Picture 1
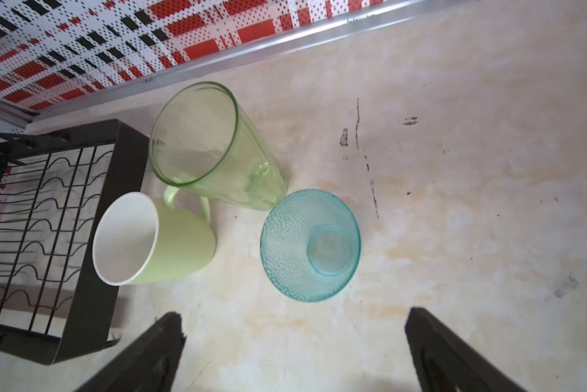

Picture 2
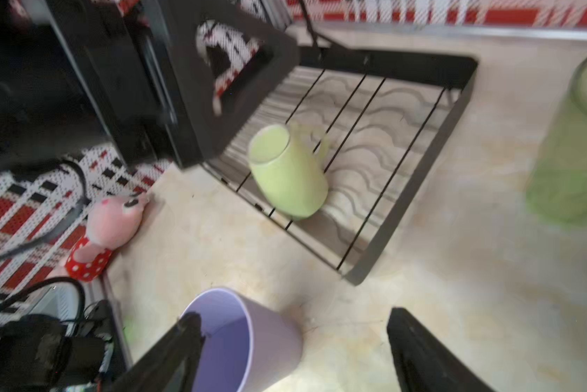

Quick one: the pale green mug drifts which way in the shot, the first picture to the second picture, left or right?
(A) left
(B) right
B
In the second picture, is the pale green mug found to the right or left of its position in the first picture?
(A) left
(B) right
B
